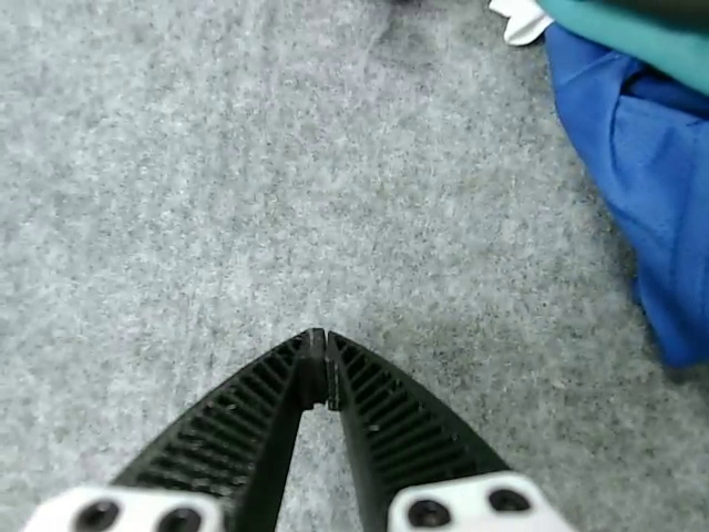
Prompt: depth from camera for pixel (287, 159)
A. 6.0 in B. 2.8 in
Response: A

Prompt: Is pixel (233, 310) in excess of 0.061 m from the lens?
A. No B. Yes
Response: B

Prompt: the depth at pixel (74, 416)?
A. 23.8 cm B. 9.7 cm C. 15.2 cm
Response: C

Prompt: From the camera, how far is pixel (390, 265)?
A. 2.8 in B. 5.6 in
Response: B

